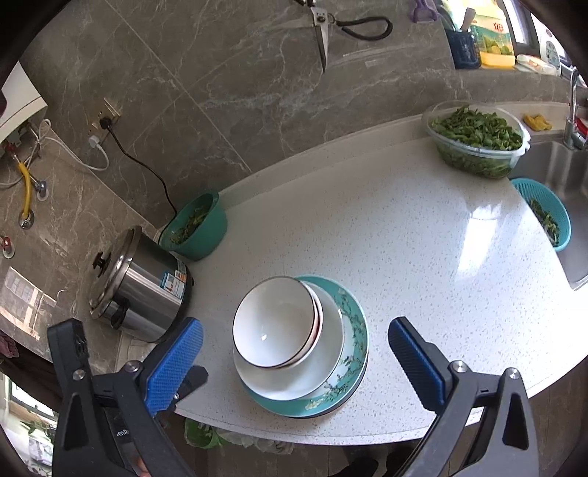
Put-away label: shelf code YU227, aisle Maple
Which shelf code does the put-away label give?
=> The label gives shelf code YU227.
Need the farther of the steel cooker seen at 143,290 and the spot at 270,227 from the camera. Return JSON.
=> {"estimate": "spot at 270,227"}
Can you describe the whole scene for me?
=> A kitchen with a curved, speckled pale counter is seen from above, with grey marbled tiles on the wall behind it. Stacked dishes, a metal cooker and containers of leafy greens sit on the counter, and a sink is on the right. Two dark gripper arms with blue pads reach in from the bottom.
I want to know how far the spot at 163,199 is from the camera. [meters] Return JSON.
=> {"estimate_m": 0.645}
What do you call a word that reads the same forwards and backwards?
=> A palindrome
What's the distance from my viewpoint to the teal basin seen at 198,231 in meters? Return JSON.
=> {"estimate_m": 0.558}
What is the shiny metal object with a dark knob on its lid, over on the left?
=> It is a stainless steel electric cooker with a lid.
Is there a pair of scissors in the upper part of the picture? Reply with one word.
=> Yes
